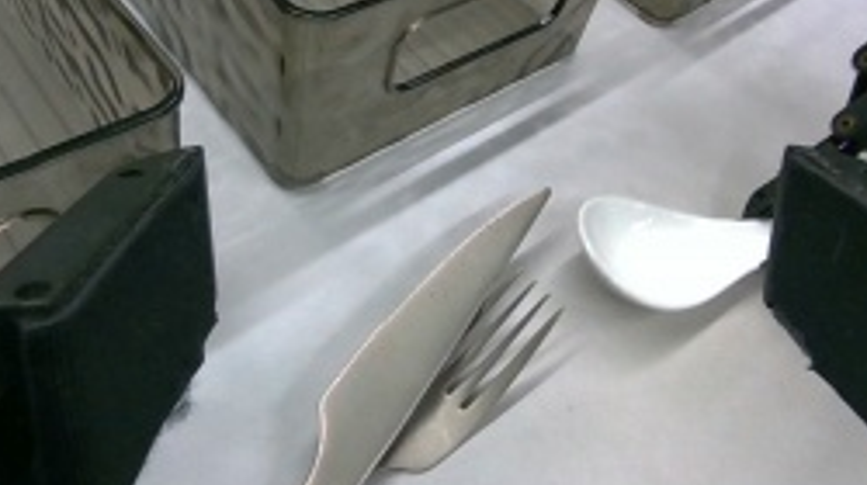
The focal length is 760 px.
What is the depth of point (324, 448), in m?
0.18
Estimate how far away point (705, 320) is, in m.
0.25
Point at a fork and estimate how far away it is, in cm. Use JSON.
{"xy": [452, 417], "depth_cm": 20.9}
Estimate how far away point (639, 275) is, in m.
0.24
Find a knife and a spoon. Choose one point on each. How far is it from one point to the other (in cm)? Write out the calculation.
Knife: pixel (376, 393), depth ≈ 19.3 cm
Spoon: pixel (671, 254), depth ≈ 24.9 cm
Difference in the image plane ≈ 9.7 cm
Depth difference = 24.9 - 19.3 = 5.6 cm
Straight-line distance = sqrt(difference in the image plane^2 + depth difference^2) = sqrt(9.7^2 + 5.6^2) = 11.2 cm
